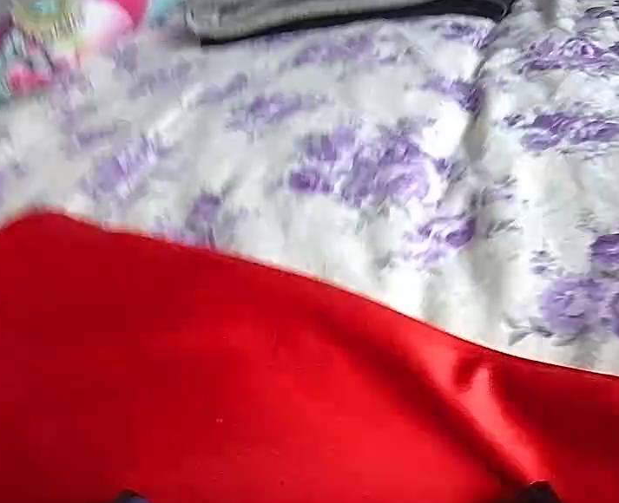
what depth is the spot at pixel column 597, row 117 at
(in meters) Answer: 0.224 meters
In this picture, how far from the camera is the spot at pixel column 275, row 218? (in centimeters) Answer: 20.4 centimeters
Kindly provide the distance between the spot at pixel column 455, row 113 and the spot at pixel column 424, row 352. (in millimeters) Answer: 160 millimeters
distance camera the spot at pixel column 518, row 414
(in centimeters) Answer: 11.3 centimeters
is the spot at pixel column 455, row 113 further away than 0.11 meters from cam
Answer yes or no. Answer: yes
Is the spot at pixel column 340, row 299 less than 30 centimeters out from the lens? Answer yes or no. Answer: yes
